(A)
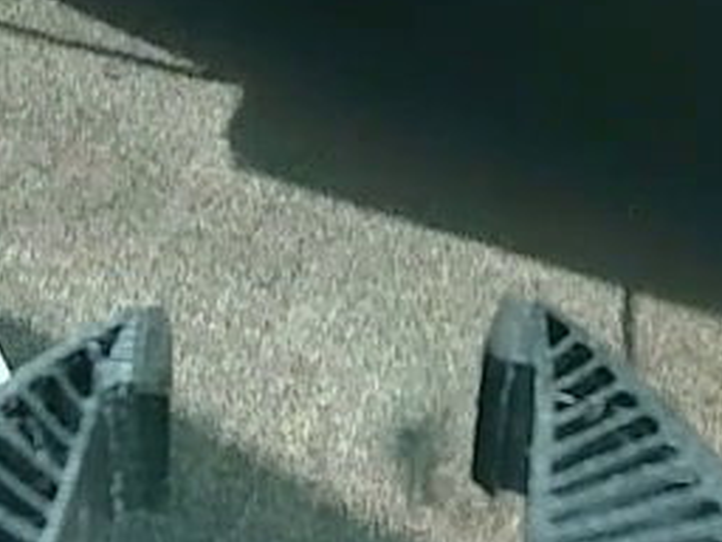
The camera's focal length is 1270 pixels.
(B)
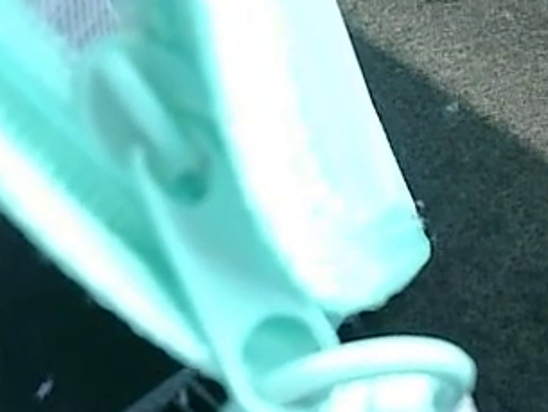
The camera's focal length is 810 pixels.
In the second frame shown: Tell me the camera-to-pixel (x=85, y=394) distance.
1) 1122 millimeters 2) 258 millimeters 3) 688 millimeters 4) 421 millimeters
2) 258 millimeters

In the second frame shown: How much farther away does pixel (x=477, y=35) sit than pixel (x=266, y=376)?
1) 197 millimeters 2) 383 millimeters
1) 197 millimeters

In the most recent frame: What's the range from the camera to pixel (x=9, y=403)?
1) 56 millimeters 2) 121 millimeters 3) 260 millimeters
3) 260 millimeters

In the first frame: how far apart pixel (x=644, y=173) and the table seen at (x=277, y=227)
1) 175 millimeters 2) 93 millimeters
2) 93 millimeters

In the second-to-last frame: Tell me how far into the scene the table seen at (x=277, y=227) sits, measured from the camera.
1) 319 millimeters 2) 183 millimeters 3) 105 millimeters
1) 319 millimeters

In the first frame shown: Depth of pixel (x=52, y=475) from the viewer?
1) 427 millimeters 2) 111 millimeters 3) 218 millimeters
2) 111 millimeters

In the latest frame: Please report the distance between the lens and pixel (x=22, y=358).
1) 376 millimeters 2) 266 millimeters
2) 266 millimeters

